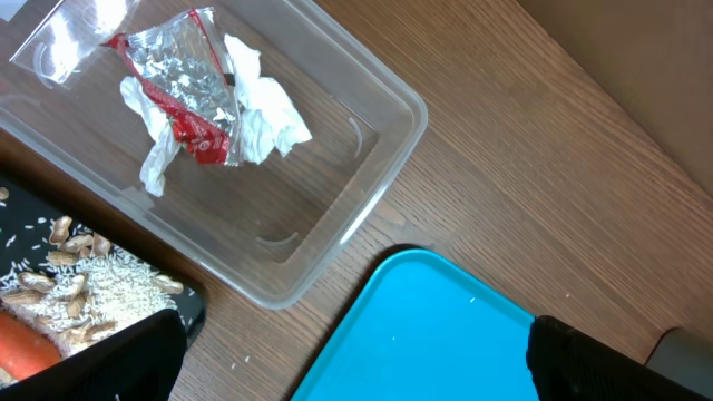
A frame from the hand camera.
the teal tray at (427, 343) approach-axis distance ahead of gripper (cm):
19.4
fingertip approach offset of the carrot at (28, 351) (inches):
5.2
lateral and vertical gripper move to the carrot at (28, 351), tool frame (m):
left: 0.261 and down: 0.160
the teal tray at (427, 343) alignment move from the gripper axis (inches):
right: 2.8 and down: 8.6
